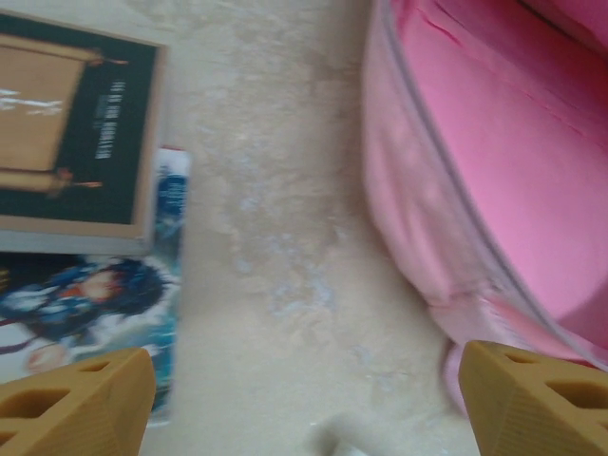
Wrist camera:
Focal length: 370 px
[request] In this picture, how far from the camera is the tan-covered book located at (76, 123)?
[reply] Somewhere near 18 centimetres.
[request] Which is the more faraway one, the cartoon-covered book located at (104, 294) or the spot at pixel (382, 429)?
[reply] It's the spot at pixel (382, 429).
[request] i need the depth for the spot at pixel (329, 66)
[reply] Around 30 centimetres.
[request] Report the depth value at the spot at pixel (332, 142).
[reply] Close to 27 centimetres.
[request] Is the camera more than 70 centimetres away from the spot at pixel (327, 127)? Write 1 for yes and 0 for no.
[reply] 0
